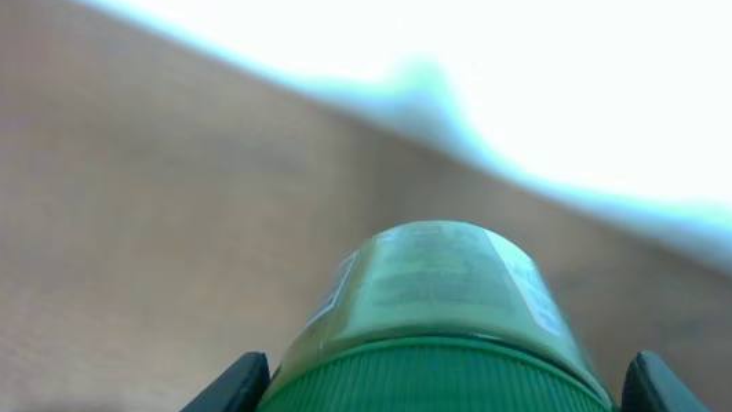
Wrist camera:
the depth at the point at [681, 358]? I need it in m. ~0.392 meters
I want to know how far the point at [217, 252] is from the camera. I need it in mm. ~380 millimeters
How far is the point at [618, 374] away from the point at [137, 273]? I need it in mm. ~420 millimeters
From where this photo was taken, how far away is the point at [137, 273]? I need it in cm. ~36.6 centimeters
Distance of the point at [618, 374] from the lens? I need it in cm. ~38.0 centimeters
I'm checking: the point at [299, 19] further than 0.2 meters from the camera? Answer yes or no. yes
